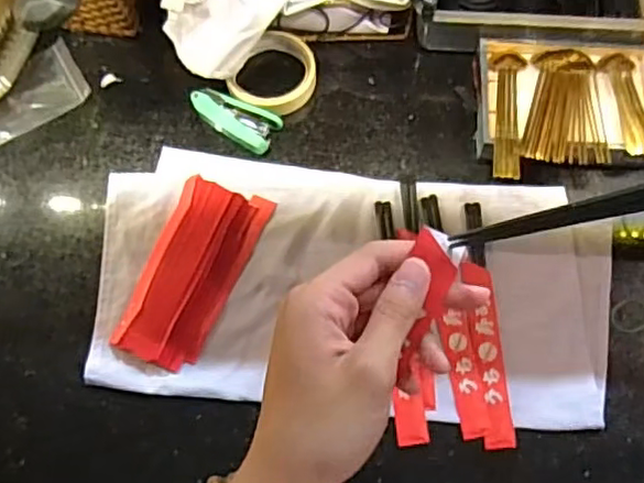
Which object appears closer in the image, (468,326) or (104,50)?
(468,326)

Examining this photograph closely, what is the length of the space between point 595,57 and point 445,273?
427mm

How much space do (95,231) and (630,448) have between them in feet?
1.69

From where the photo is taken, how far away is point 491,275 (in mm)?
610

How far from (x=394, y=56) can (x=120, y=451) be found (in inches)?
18.28

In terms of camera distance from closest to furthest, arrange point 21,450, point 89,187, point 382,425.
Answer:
point 382,425
point 21,450
point 89,187

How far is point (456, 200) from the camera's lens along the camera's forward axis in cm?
63.5

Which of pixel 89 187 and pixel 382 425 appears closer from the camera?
pixel 382 425

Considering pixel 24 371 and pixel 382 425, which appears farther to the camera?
pixel 24 371

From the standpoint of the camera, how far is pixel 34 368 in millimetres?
603

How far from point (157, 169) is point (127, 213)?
0.05 metres

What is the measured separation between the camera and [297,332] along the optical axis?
314mm

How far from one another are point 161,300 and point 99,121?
0.662 feet

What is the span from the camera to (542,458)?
56.4 cm

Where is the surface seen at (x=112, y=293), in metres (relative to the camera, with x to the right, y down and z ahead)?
(-0.186, 0.046, 0.624)

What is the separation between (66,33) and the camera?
70.4 centimetres

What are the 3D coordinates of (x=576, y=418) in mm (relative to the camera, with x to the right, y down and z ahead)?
(215, 150, 559)

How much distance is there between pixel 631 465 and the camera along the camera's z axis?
55.9 centimetres

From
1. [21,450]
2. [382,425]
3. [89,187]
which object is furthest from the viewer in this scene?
[89,187]

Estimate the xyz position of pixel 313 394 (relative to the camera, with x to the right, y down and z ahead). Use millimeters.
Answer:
(-4, 68, 305)

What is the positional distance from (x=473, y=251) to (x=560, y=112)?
15.7cm

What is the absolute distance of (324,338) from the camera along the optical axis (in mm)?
311

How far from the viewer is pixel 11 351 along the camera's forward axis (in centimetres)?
60.8
